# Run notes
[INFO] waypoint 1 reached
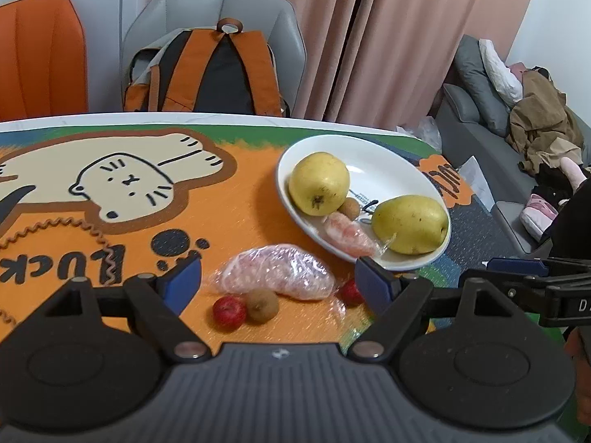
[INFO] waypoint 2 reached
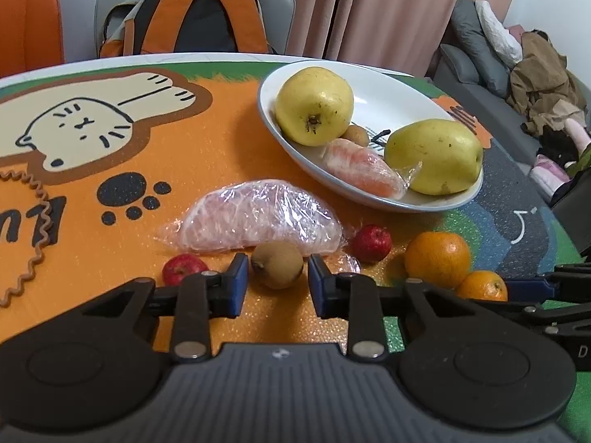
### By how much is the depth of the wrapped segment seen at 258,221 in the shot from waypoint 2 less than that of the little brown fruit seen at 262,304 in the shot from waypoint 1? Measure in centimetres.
4.1 cm.

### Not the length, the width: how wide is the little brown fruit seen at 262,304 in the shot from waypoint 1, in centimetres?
2.6 cm.

